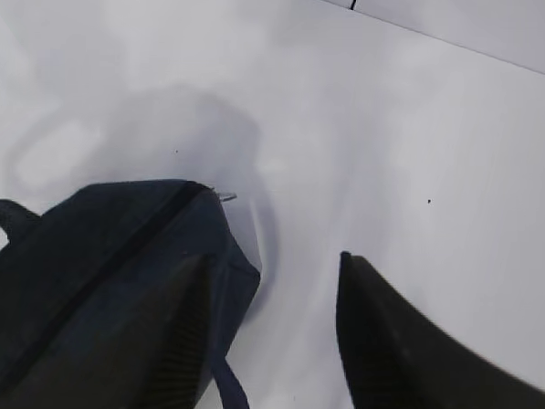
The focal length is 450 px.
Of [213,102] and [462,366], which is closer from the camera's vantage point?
[462,366]

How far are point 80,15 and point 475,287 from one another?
1.535 feet

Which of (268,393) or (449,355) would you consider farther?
(268,393)

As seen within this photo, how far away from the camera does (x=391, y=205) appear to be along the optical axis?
0.42 m

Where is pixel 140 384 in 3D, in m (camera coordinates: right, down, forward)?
(-0.019, 0.026, 0.066)

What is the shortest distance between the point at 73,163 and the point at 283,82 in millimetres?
217

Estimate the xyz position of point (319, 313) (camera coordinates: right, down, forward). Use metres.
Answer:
(0.042, 0.097, 0.403)

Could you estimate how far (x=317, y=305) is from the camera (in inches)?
15.94

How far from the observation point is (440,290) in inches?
16.11

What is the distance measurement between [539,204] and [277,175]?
0.25m

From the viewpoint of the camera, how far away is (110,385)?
66mm

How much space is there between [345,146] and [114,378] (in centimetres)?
38.9

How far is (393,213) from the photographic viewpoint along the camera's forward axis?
1.387 feet

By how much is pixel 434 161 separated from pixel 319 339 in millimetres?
202

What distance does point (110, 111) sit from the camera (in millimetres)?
438

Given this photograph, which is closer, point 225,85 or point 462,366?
point 462,366

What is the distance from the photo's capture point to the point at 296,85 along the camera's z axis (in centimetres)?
44.9

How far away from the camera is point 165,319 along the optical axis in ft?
0.28

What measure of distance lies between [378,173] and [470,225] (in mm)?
98

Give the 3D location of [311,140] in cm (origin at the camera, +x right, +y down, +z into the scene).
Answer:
(3.9, -6.3, 43.7)

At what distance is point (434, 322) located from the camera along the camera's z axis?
0.40 m
